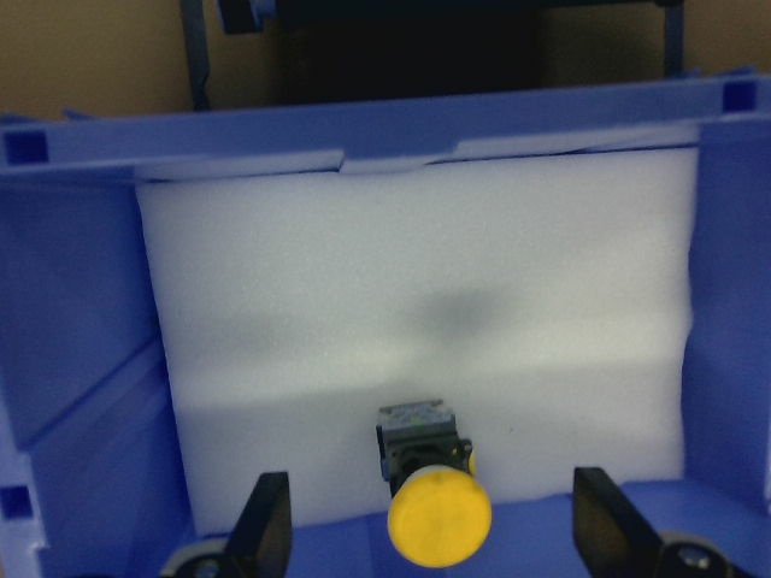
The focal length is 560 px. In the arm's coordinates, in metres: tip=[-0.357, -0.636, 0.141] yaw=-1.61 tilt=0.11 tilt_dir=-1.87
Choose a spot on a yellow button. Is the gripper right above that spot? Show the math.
Yellow button: at (440, 514)
Going straight down, the gripper lands at: (388, 375)
Gap right in the picture ~ 0.011 m
Gap up in the picture ~ -0.032 m
Picture right, in the arm's axes = (cos(yaw), sin(yaw)) = (cos(-1.61), sin(-1.61)) = (-0.039, -0.999)
Picture up, in the arm's axes = (-sin(yaw), cos(yaw)) = (0.999, -0.039)
Move = gap right * picture right + gap up * picture up = 0.011 * (-0.039, -0.999) + (-0.032) * (0.999, -0.039) = (-0.032, -0.010) m
Target = tip + move = (-0.357, -0.636) + (-0.032, -0.010) = (-0.389, -0.646) m
Length of the move = sqrt((-0.032)**2 + (-0.010)**2) = 0.034 m
Lined up (within 0.02 m)? 0.034 >= 0.02, so no
